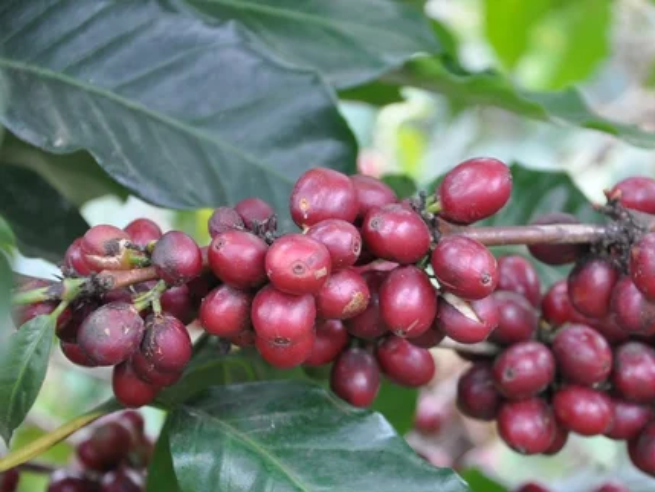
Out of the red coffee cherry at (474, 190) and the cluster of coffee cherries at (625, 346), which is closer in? The red coffee cherry
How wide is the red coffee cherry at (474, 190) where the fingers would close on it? Approx. 0.012 m
